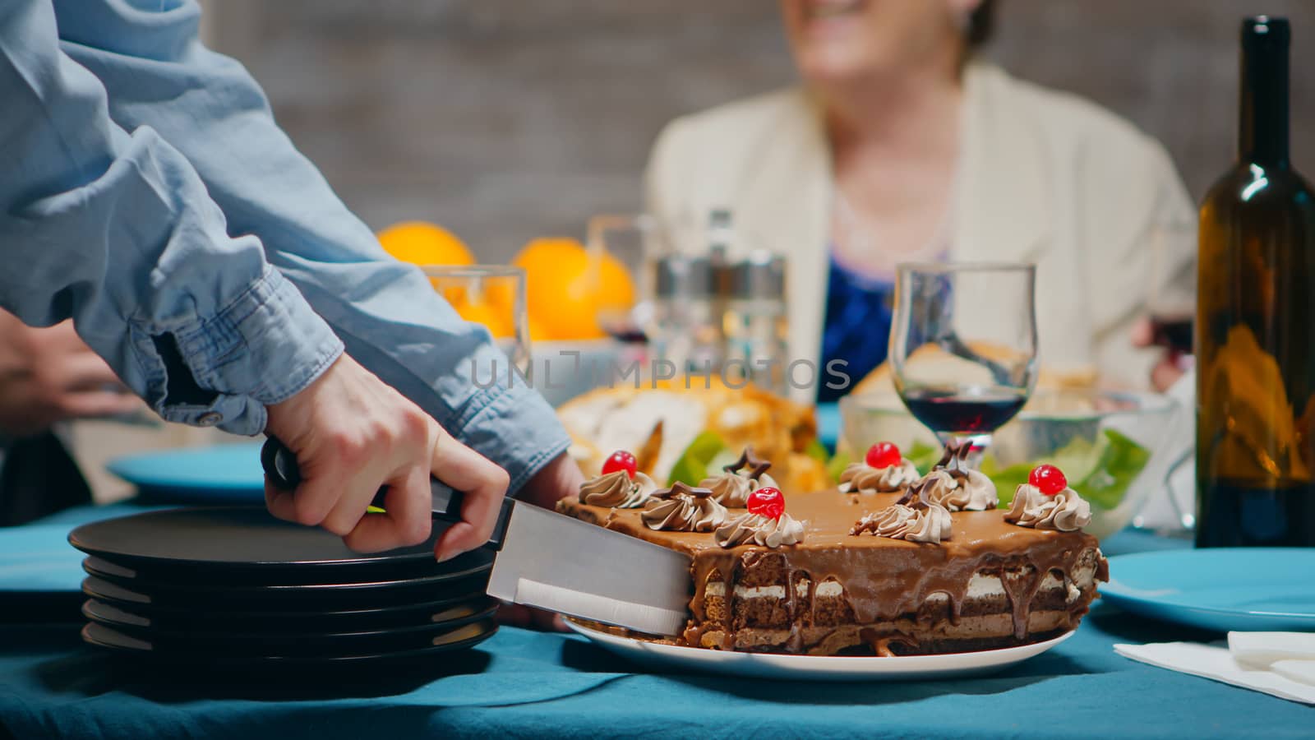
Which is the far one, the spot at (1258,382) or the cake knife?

spot at (1258,382)

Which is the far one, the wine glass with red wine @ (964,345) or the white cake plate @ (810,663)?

wine glass with red wine

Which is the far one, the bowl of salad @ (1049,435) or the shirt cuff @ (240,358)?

bowl of salad

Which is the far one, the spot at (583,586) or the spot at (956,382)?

spot at (956,382)

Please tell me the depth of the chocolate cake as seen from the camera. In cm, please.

94.2

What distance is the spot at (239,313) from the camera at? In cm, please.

88.6

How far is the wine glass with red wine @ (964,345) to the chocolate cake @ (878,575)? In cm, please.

26.5

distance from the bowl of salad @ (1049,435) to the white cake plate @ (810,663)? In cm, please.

39.8

